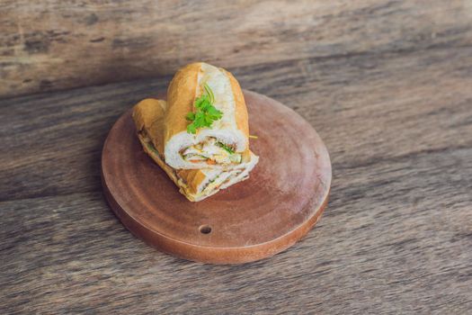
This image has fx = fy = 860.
**Question:** Any idea how wide the banh mi sandwich seen at (184, 176) is? Round it.
**Answer:** 8 centimeters

**Question:** The round wooden board seen at (231, 208) and the banh mi sandwich seen at (184, 176): distance? Round it.
**Answer:** 5 centimeters

**Question:** Planning a pinch grasp on the round wooden board seen at (231, 208): how wide is it? Round it.
**Answer:** 21 centimeters

